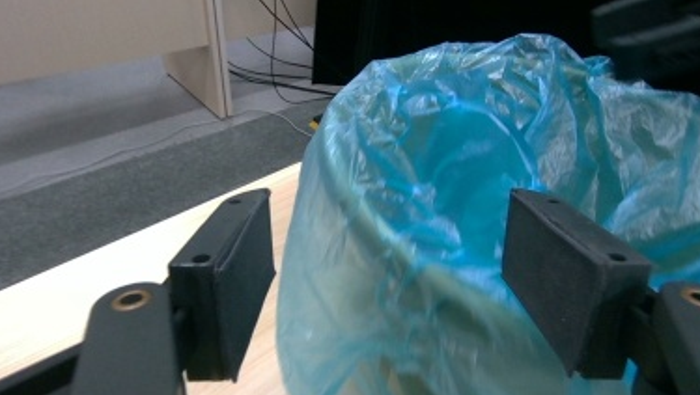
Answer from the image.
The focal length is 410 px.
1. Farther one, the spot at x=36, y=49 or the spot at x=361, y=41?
the spot at x=361, y=41
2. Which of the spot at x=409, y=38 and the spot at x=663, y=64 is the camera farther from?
the spot at x=409, y=38
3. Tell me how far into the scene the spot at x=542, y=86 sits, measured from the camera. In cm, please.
23.4 centimetres
